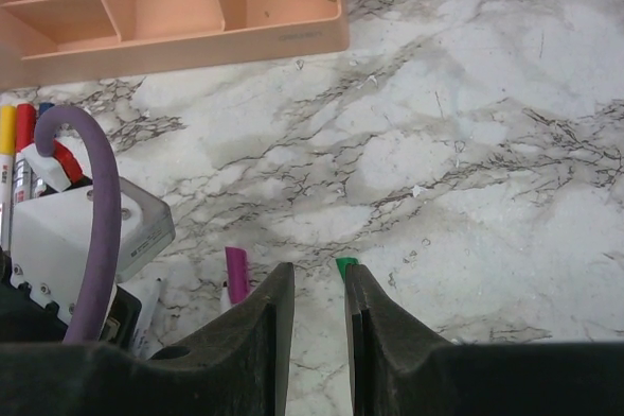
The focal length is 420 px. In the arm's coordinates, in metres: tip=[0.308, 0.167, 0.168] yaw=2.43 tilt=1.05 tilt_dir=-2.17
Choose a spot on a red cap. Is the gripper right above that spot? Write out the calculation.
Red cap: at (24, 109)
Going straight down, the gripper lands at: (366, 278)
Offset right in the picture ≈ -0.279 m
Offset up in the picture ≈ 0.140 m
Picture right, in the arm's axes = (cos(yaw), sin(yaw)) = (cos(2.43), sin(2.43)) = (-0.757, 0.653)
Picture up, in the arm's axes = (-sin(yaw), cos(yaw)) = (-0.653, -0.757)
Move = offset right × picture right + offset up × picture up = -0.279 × (-0.757, 0.653) + 0.140 × (-0.653, -0.757) = (0.120, -0.288) m
Goal = tip + move = (0.308, 0.167) + (0.120, -0.288) = (0.428, -0.121) m
Distance to move = √(0.120² + (-0.288)²) = 0.312 m
Lined up (within 0.02 m)? 0.312 ≥ 0.02, so no
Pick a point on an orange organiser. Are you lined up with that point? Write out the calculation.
Orange organiser: at (74, 21)
Going straight down, the gripper lands at: (366, 278)
Offset right in the picture ≈ -0.213 m
Offset up in the picture ≈ 0.194 m
Picture right, in the arm's axes = (cos(yaw), sin(yaw)) = (cos(2.43), sin(2.43)) = (-0.757, 0.653)
Picture up, in the arm's axes = (-sin(yaw), cos(yaw)) = (-0.653, -0.757)
Move = offset right × picture right + offset up × picture up = -0.213 × (-0.757, 0.653) + 0.194 × (-0.653, -0.757) = (0.035, -0.286) m
Goal = tip + move = (0.308, 0.167) + (0.035, -0.286) = (0.343, -0.119) m
Distance to move = √(0.035² + (-0.286)²) = 0.288 m
Lined up (within 0.02 m)? 0.288 ≥ 0.02, so no
